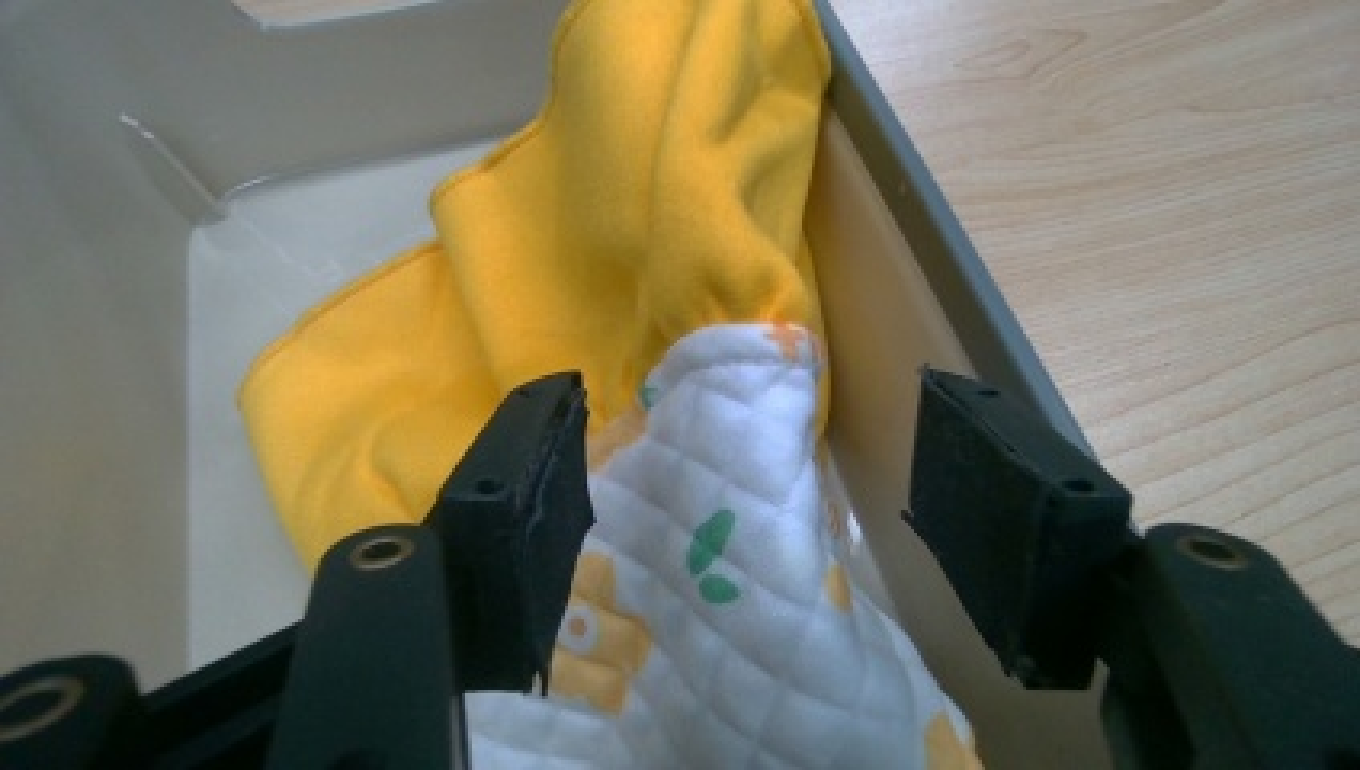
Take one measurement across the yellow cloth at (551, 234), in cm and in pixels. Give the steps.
Real span ≈ 15.3 cm
Edge pixels: (247, 378), (819, 108)
Apparent span = sqrt((819 - 247)^2 + (378 - 108)^2) = 633 px
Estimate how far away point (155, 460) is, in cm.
18.2
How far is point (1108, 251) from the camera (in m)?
0.238
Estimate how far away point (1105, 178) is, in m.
0.252
